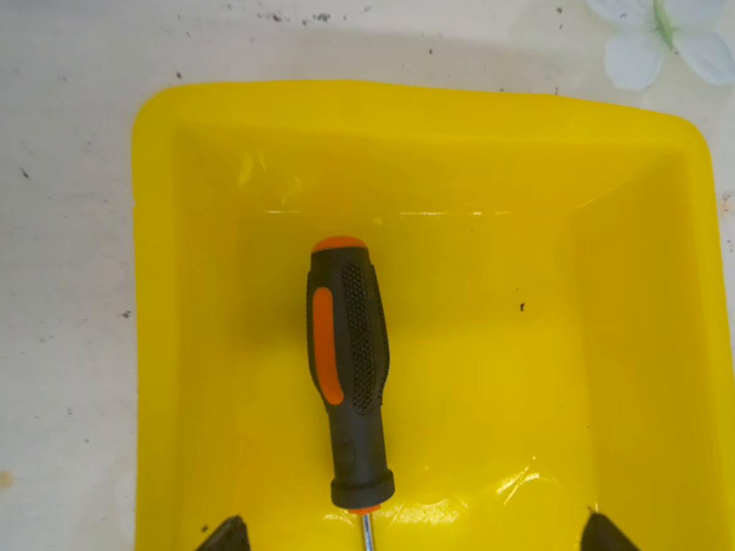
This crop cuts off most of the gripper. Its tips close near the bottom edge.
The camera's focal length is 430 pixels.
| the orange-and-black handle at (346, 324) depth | 16 centimeters |
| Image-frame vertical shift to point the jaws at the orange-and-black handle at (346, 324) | up |
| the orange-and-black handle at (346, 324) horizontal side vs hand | left |
